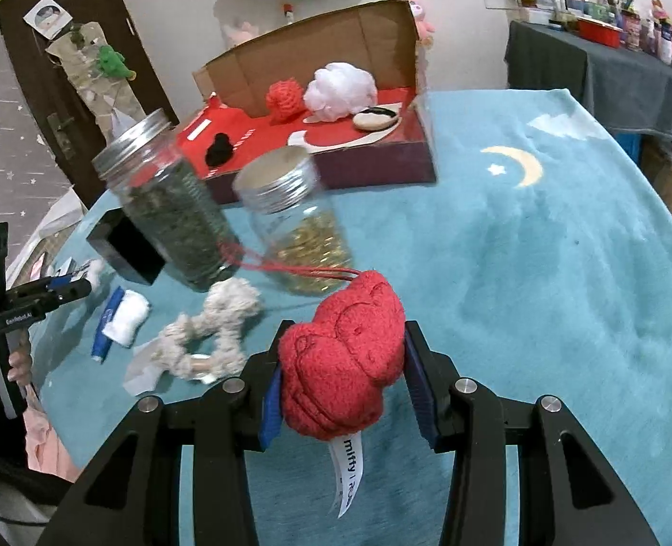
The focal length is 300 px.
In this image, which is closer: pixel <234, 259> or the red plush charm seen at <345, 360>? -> The red plush charm seen at <345, 360>.
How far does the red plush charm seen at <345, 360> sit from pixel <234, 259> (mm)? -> Looks like 147 mm.
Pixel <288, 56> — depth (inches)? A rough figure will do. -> Its depth is about 14 in.
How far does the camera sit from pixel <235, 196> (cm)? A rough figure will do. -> About 27 cm from the camera.
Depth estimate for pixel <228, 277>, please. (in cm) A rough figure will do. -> Pixel <228, 277> sits about 21 cm away.
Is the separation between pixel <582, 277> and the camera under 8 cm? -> No.
